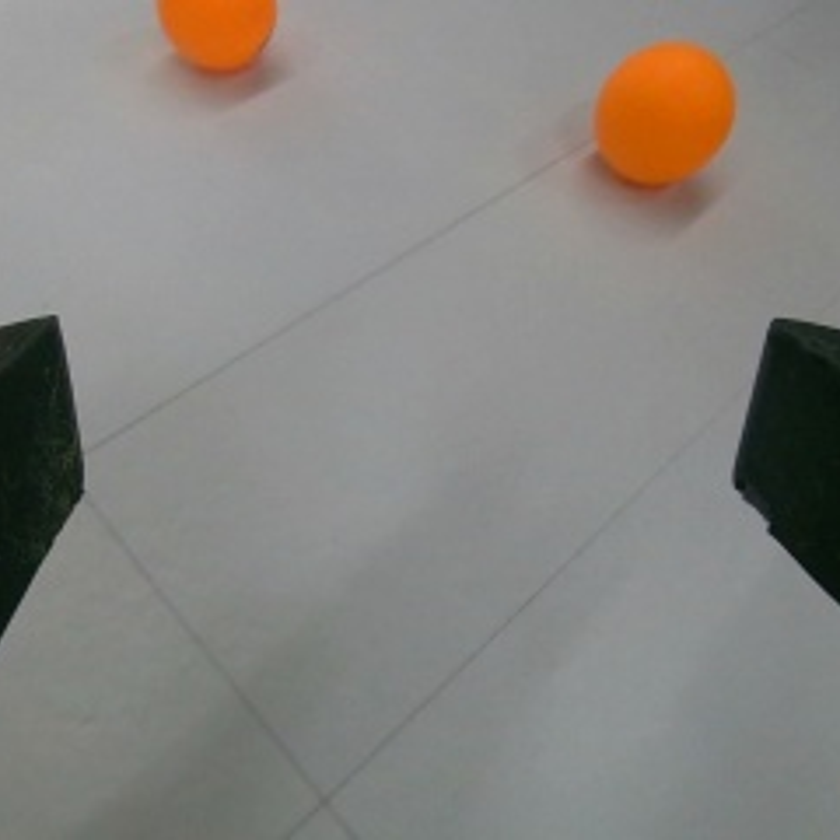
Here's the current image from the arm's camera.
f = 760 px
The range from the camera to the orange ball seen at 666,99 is 21 cm.
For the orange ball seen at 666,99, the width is 4 cm.
